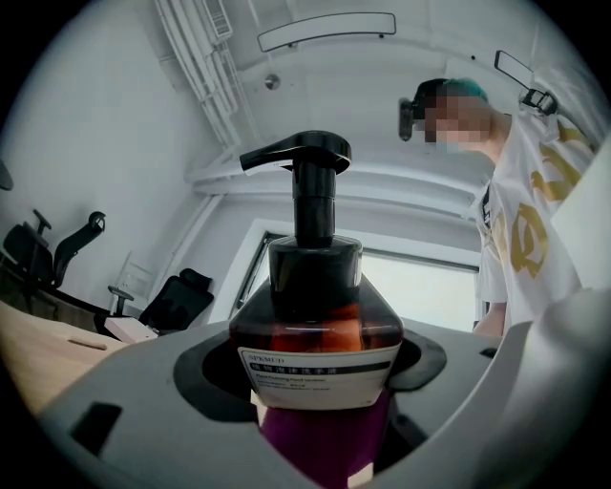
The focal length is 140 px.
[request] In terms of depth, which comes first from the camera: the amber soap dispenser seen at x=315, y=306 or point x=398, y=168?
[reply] The amber soap dispenser seen at x=315, y=306
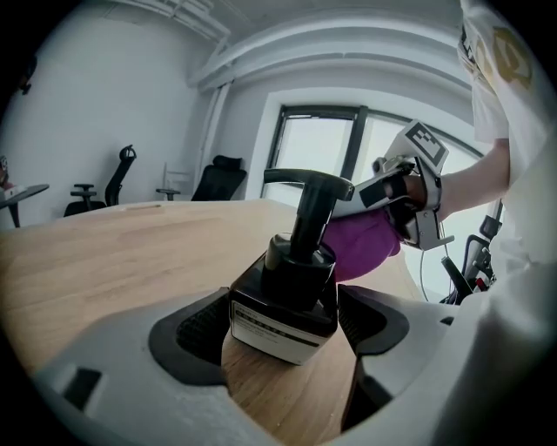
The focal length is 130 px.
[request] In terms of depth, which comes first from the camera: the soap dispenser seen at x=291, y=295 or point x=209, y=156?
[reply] The soap dispenser seen at x=291, y=295
